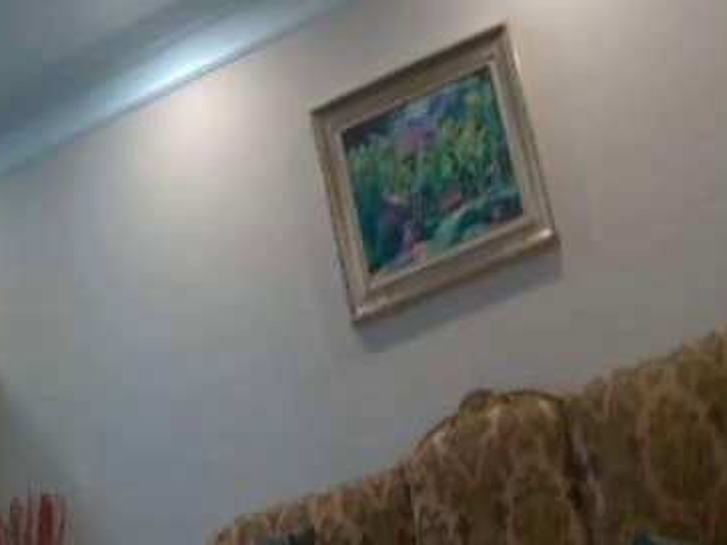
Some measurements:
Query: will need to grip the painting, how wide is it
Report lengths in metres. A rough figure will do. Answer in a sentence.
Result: The span of the painting from edge to edge is 0.8 meters.
